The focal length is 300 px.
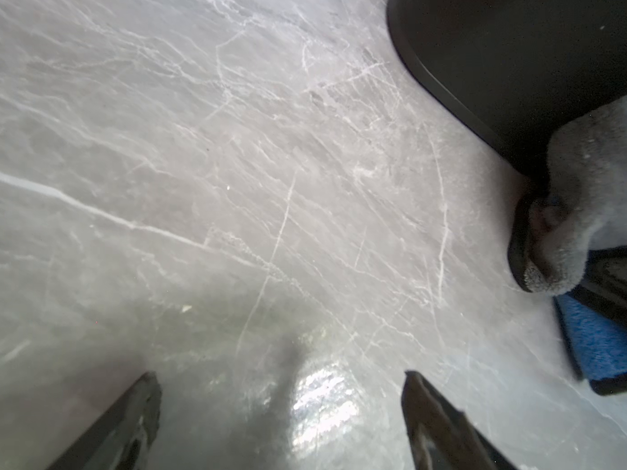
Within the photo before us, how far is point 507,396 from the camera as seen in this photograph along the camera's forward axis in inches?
6.97

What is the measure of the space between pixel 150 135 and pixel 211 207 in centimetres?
3.5

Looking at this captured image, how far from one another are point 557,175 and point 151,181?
216 millimetres

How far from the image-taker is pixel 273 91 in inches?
5.54

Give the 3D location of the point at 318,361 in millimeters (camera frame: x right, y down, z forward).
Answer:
(1, 49, 128)

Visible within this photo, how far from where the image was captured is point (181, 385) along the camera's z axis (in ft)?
0.335

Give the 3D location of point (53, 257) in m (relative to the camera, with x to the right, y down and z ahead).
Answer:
(-0.084, 0.007, 0.090)

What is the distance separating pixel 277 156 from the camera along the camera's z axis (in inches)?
5.34

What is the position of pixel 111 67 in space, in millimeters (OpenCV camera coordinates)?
(-79, -61, 107)

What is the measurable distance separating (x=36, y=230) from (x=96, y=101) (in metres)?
0.049

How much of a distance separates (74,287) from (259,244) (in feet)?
0.212

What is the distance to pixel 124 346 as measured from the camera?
0.096 meters

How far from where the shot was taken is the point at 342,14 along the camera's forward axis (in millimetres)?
173

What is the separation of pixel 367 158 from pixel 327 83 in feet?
0.139

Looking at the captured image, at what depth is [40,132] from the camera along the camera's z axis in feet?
0.306

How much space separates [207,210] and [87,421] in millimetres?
73

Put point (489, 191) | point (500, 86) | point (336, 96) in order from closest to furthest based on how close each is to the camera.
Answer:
point (336, 96)
point (500, 86)
point (489, 191)

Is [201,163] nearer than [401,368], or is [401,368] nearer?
[201,163]

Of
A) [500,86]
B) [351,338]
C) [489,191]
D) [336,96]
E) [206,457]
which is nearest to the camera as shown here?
[206,457]

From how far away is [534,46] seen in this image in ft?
0.531

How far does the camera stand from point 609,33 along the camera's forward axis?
0.149 m

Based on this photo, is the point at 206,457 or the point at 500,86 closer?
the point at 206,457

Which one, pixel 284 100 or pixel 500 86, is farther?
pixel 500 86
